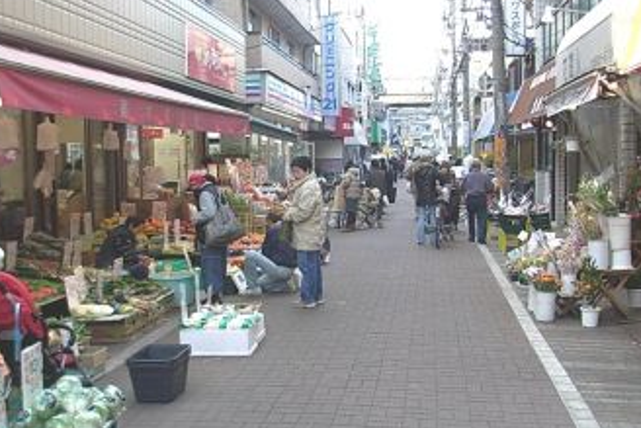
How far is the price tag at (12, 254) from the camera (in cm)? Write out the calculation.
Endpoints: (11, 240), (11, 272)
True span ~ 39.5 cm
Span in the image = 272 - 240 = 32 px
Focal length ~ 810 px
Distance = focal length * true span / span in the image = 810 * 39.5 / 32 = 999.8 cm
